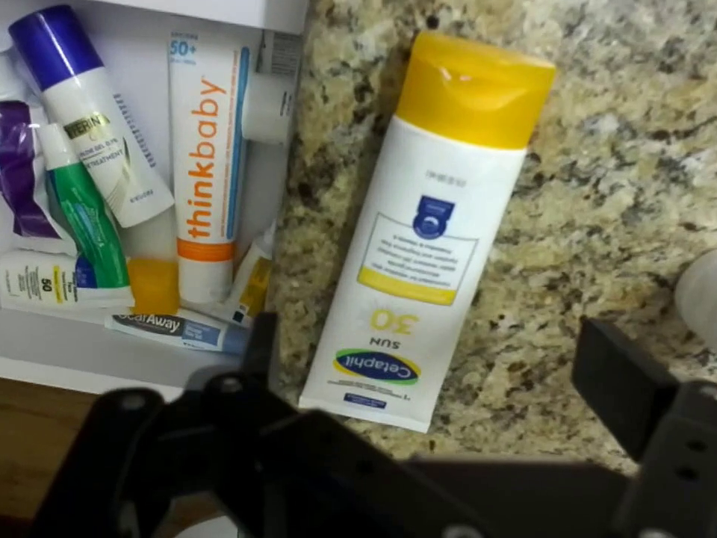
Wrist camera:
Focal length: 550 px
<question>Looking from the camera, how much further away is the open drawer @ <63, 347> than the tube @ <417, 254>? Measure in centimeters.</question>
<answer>16.6 cm</answer>
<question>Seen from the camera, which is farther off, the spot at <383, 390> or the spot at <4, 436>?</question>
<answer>The spot at <4, 436></answer>
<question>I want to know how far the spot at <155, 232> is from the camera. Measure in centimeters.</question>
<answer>34.3 cm</answer>
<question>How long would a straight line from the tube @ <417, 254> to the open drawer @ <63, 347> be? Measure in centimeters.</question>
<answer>28.0 cm</answer>
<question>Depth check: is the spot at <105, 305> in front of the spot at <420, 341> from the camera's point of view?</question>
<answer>No</answer>
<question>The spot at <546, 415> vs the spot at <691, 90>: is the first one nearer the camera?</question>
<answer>No</answer>
